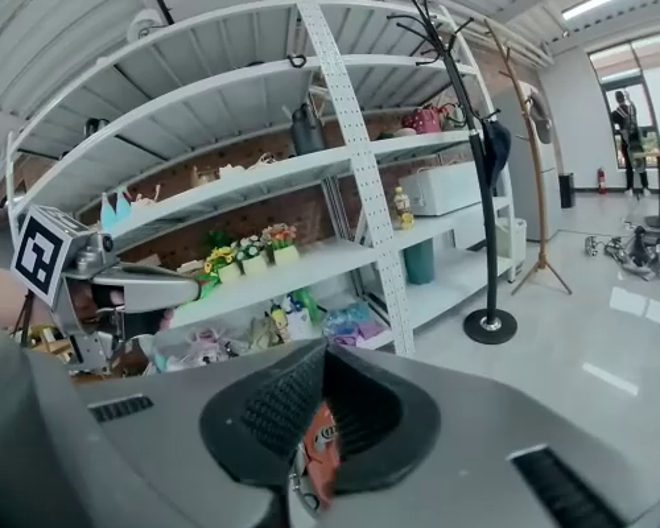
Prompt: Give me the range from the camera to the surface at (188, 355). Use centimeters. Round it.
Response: 99 centimeters.

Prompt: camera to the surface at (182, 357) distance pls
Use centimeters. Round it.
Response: 110 centimeters.

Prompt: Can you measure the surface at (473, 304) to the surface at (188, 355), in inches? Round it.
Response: 70 inches.

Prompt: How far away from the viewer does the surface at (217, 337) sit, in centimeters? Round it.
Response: 114 centimeters.

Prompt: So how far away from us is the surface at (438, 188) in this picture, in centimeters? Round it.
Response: 90 centimeters.

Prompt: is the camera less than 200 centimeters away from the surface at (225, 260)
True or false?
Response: True.

